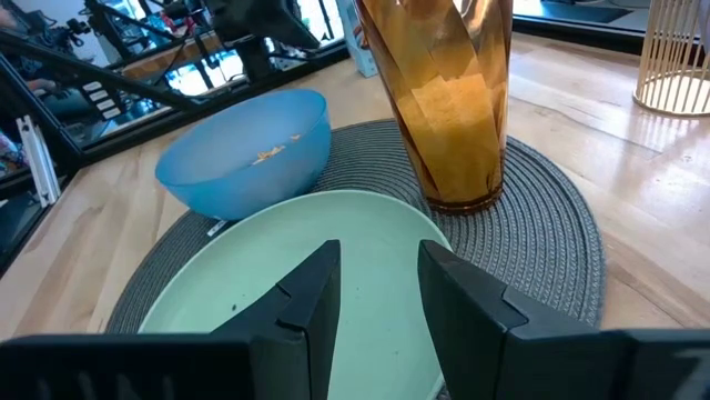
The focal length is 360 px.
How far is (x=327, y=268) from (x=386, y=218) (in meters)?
0.161

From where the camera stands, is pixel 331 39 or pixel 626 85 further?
pixel 331 39

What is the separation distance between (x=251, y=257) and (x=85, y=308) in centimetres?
16.5

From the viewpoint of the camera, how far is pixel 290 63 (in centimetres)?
64.8

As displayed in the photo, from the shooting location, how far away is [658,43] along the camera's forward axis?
289 millimetres

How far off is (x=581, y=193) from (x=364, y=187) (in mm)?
168

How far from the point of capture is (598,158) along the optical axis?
274 mm

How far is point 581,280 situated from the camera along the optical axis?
0.196 m

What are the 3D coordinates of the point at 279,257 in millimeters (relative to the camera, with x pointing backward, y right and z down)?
(-268, -54, 41)

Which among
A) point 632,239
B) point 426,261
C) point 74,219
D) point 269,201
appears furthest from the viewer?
point 74,219

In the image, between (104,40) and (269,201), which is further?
(104,40)

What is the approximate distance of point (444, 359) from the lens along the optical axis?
0.280 ft

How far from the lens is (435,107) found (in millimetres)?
210

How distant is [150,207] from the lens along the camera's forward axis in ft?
1.386

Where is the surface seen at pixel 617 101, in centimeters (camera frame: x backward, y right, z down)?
(-32.6, 24.1, -9.1)

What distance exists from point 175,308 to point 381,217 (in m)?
0.148

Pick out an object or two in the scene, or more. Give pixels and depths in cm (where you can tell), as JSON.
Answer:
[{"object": "plate", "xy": [290, 267]}, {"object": "glass", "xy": [450, 100]}, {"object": "bowl", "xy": [250, 150], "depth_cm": 41.4}]

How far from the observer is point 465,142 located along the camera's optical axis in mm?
223
